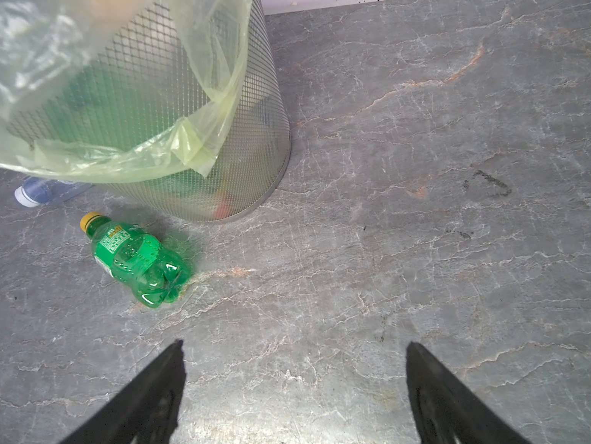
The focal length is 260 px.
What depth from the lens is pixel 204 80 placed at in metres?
0.147

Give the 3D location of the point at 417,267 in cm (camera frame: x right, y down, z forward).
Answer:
(13.8, 4.7, 29.2)

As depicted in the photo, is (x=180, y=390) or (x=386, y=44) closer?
(x=180, y=390)

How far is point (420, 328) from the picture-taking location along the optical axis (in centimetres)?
27.7

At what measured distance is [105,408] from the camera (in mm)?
68

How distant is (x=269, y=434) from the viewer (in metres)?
0.279

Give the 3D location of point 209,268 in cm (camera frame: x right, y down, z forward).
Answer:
(-11.2, 5.6, 33.6)

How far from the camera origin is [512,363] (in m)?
0.256

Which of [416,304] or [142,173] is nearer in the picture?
[142,173]

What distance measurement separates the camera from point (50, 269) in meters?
0.383

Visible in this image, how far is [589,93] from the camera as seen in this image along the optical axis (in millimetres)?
305

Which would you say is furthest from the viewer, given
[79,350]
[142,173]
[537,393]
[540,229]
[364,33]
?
[364,33]

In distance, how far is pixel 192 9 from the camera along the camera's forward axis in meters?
0.119

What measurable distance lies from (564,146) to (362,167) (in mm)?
228

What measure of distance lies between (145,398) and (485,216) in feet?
1.121

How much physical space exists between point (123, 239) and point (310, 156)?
9.86 inches

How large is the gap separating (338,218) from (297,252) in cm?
6.5

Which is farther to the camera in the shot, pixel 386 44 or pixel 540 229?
pixel 386 44

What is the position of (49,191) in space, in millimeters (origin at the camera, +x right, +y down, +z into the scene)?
(-357, -43, 369)

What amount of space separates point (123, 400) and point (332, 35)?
18.45 inches

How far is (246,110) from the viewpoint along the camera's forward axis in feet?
0.701

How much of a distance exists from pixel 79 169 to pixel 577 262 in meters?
0.438

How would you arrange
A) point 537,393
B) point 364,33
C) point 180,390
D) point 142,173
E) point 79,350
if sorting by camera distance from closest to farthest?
point 180,390 < point 142,173 < point 537,393 < point 79,350 < point 364,33
